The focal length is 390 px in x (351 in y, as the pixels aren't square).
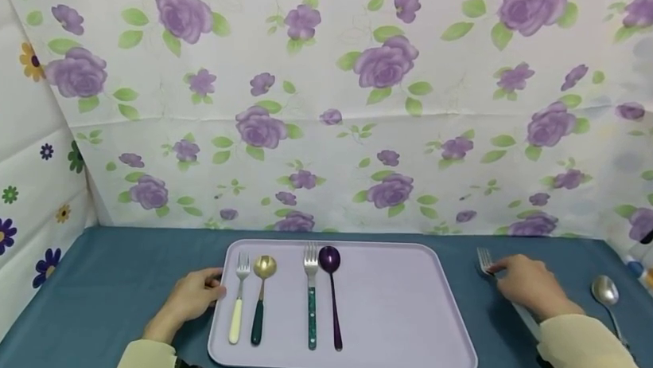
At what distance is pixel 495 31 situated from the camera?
576mm

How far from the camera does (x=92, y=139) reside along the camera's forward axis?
1.948 feet

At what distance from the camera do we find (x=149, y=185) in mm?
683

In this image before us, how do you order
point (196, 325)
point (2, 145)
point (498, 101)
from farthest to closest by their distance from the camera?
point (498, 101) > point (196, 325) > point (2, 145)

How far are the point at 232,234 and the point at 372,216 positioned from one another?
28.3 cm

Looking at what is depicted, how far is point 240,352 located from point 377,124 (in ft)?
1.439

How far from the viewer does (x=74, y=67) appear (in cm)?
51.3

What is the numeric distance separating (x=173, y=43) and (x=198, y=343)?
48.4 cm

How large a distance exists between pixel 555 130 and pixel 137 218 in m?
0.745

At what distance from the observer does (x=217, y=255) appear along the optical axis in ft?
2.356

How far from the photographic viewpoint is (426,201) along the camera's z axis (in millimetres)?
767

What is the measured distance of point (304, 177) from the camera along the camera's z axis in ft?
2.295

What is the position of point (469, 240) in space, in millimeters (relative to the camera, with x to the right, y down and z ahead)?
(269, 122, 801)

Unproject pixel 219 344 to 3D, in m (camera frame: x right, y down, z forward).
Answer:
(-0.156, 0.261, 0.545)

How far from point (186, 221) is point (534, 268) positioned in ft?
1.919

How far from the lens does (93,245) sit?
26.73 inches

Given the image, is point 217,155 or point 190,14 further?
point 217,155

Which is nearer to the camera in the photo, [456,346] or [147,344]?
[147,344]

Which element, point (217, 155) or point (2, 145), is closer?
point (2, 145)

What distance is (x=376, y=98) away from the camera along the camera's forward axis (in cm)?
62.0

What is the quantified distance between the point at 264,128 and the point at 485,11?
0.345 metres

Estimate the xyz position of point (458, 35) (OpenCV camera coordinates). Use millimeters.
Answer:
(174, -220, 571)

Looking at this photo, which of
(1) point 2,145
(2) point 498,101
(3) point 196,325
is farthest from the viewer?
(2) point 498,101
